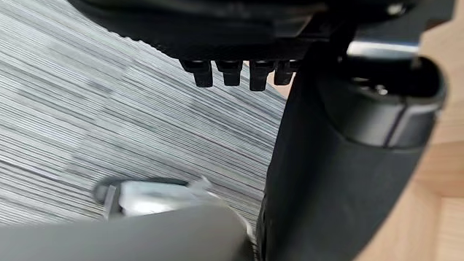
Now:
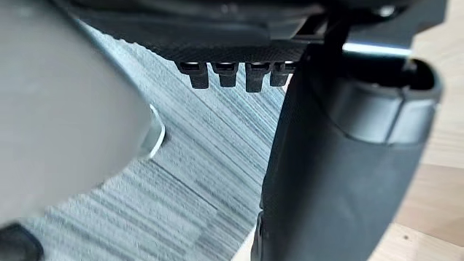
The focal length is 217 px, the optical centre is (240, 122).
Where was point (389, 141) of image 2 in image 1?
moved
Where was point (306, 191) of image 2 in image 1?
on the gripper
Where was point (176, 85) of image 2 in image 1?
[188, 141]
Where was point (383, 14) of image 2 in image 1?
moved
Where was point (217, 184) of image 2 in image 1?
hidden
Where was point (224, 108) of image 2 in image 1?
[241, 146]
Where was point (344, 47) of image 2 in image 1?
moved
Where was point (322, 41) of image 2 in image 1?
on the gripper
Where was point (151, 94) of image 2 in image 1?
[168, 159]
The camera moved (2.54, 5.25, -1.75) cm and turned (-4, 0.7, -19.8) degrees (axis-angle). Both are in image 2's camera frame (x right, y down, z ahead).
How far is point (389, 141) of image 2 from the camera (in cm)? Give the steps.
Same point in image 1: it moved, so can't triangulate
Estimated depth ≈ 4.5 cm
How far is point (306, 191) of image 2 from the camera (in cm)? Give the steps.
Same point in image 1: it moves with the camera, so can't triangulate
Estimated depth ≈ 5.4 cm
